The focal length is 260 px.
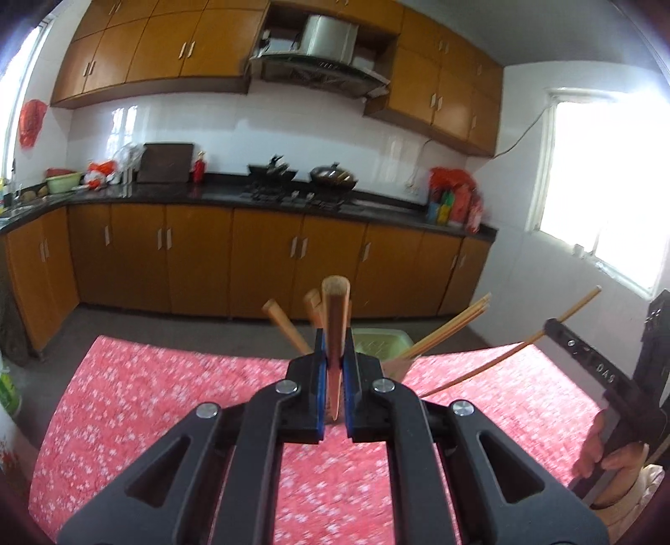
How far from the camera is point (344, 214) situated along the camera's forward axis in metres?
1.400

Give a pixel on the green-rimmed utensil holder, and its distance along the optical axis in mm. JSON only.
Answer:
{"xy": [379, 340], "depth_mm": 360}

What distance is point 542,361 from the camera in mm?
585

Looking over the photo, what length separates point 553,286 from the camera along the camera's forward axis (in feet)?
4.181

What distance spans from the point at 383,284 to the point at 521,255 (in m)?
1.107

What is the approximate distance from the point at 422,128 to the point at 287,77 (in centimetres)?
105.0

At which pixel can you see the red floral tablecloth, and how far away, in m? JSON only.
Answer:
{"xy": [176, 403], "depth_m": 0.303}

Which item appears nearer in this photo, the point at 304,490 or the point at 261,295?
the point at 304,490

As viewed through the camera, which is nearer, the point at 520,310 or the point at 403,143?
the point at 520,310

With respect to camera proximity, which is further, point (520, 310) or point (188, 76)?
point (520, 310)

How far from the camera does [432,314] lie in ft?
6.354

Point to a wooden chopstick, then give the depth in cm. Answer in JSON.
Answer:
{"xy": [335, 331], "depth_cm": 9.3}

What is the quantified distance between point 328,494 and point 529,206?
2.059 m

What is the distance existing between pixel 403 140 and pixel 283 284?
4.881 feet

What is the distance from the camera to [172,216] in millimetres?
1121

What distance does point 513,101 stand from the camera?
141.1 cm

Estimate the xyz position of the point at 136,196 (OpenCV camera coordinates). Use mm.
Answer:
(-1058, -414, 1034)

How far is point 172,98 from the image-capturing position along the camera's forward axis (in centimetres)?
124.8

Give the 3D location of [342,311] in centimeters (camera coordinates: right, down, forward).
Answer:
(0.3, 1.3, 8.7)

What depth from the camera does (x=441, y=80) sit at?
1356 mm
